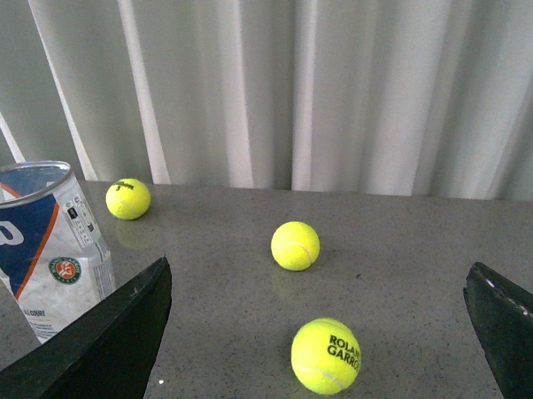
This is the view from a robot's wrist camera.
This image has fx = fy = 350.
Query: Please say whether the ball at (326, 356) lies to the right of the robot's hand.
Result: yes
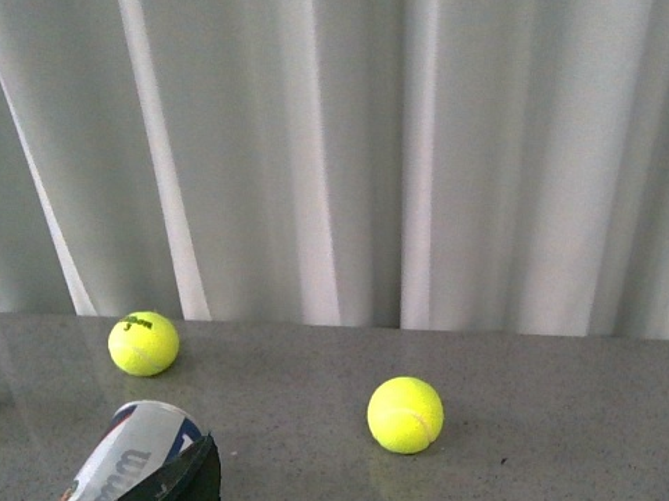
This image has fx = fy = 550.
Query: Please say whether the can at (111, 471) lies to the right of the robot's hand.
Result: no
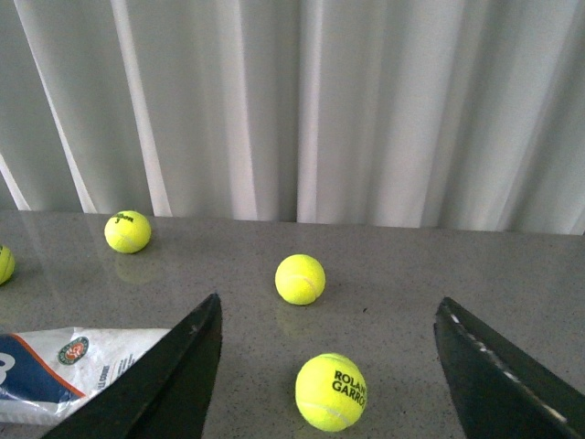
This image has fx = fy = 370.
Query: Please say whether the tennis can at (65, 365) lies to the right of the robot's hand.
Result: no
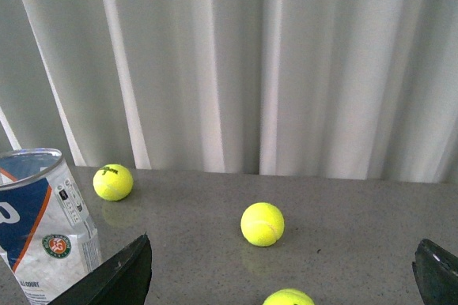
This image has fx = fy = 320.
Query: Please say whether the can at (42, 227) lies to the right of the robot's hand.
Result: no
